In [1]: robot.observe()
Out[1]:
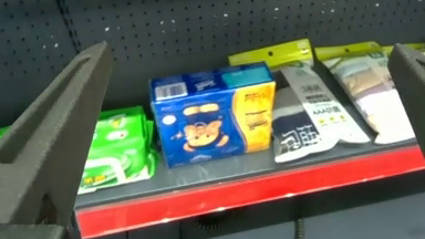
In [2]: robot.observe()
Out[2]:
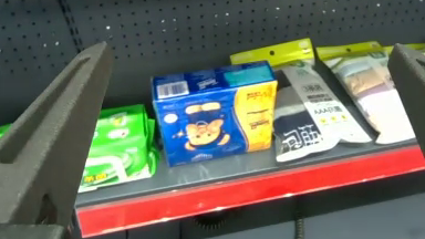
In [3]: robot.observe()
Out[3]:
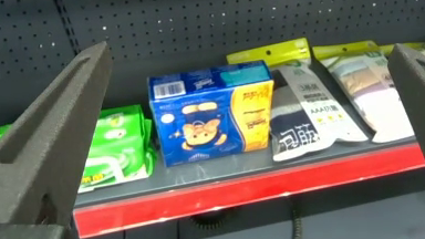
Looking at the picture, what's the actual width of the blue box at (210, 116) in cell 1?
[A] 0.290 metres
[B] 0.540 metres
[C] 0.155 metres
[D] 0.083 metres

[C]

